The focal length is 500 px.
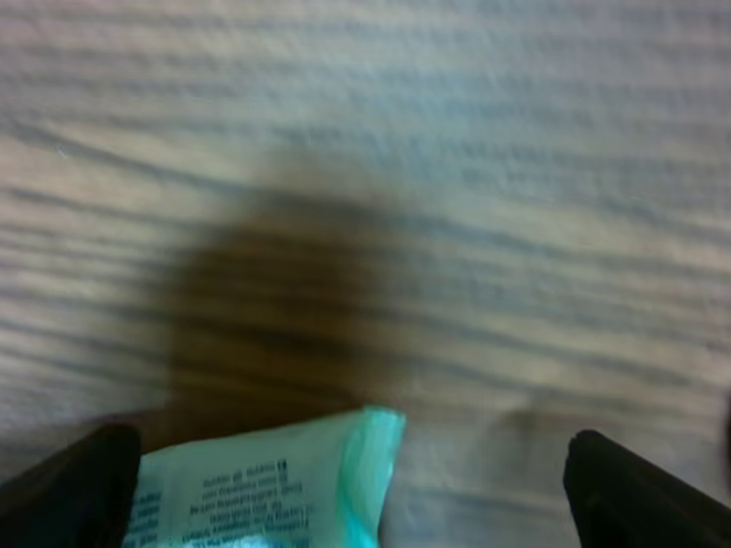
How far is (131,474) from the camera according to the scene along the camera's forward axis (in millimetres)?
92

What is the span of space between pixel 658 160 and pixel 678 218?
14 mm

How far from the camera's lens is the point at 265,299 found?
0.110 meters

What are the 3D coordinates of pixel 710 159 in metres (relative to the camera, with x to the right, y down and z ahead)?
(0.079, -0.026, 0.113)

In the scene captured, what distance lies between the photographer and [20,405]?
10.9 centimetres

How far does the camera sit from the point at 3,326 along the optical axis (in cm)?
10.7

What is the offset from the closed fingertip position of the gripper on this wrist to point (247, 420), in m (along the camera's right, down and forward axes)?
(-0.025, -0.001, 0.017)

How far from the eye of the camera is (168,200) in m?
0.107

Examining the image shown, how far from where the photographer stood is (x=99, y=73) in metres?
0.104

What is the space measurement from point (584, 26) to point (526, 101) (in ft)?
0.068

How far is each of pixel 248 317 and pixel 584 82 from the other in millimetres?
91

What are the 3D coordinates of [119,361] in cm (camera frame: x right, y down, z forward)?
(-5.5, 2.0, 10.9)

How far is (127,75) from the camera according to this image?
0.104 meters

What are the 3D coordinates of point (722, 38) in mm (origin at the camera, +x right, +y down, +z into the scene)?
(80, -53, 111)

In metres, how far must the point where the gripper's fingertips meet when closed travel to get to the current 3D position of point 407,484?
0.028

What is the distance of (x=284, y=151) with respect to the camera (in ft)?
0.353

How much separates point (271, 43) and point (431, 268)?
0.060 meters

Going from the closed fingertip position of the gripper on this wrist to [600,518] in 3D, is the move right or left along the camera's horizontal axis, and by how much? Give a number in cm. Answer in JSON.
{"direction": "right", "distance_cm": 4.2}

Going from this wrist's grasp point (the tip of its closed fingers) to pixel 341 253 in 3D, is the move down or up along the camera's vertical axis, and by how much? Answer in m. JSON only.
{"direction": "up", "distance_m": 0.039}

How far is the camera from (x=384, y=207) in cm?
11.0

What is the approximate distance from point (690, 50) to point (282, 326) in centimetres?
11.0

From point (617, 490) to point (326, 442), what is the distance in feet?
0.188
